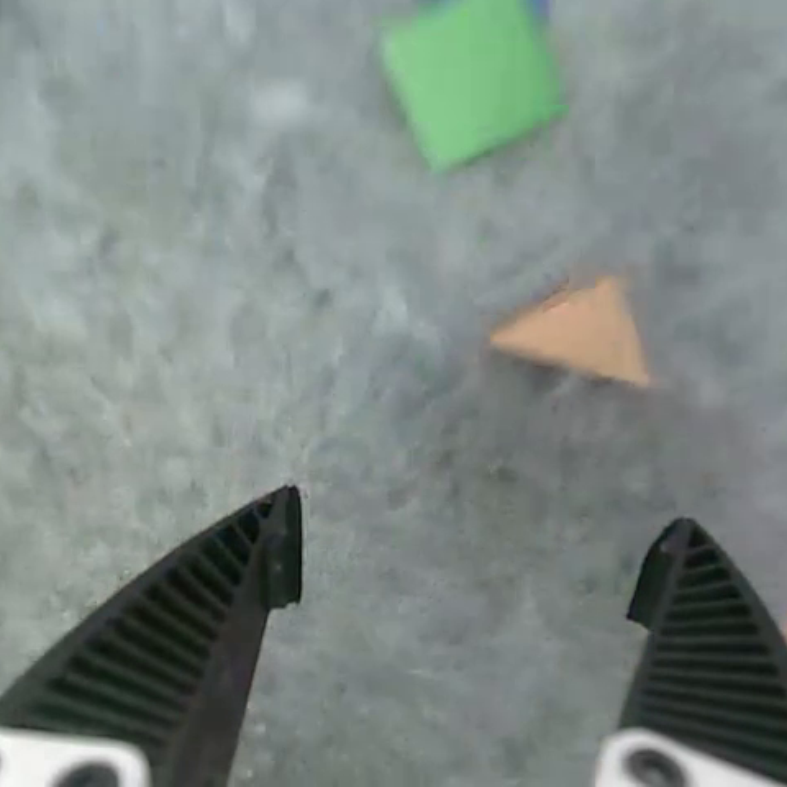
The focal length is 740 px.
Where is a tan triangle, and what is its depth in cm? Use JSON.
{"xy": [579, 328], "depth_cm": 18.6}
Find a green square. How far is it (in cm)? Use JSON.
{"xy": [473, 74], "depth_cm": 17.8}
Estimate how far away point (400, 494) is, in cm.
19.2
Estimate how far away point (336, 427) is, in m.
0.189
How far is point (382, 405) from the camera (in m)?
0.190
